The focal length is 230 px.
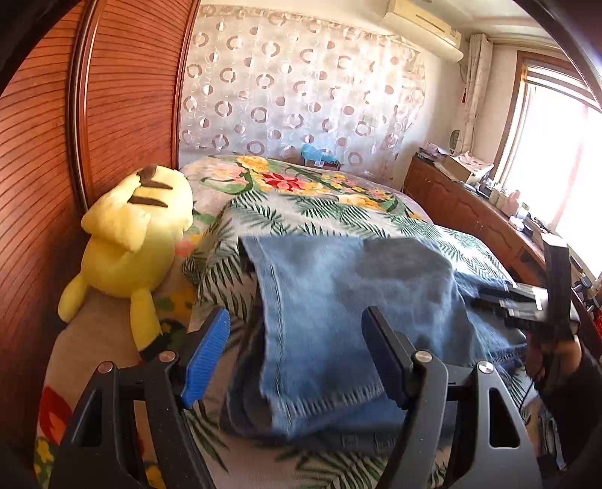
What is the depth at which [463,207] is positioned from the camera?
4.606ft

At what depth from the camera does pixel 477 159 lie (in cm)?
150.1

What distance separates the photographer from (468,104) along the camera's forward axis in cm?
139.3

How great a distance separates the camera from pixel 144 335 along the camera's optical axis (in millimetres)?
345

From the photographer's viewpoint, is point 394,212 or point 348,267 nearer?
point 348,267

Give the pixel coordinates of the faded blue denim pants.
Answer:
[338, 323]

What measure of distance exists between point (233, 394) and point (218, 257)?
0.17 m

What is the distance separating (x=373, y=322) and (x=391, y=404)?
0.325 ft

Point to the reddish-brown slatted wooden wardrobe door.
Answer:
(44, 158)

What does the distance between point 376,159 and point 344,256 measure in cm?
210.4

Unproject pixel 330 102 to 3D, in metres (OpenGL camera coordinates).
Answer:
(0.301, 1.286, -1.684)

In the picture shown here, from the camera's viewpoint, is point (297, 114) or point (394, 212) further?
point (297, 114)

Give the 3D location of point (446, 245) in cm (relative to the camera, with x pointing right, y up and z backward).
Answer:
(32.7, 1.5, -42.9)

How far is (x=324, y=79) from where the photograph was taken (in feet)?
5.07

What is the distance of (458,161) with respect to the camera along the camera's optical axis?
153.6 cm

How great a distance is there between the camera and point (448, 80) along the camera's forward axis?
4.784 feet

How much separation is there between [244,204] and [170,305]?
275 millimetres

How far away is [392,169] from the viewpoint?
6.771ft

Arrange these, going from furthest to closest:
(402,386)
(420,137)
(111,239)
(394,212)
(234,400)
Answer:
(420,137) → (394,212) → (111,239) → (234,400) → (402,386)
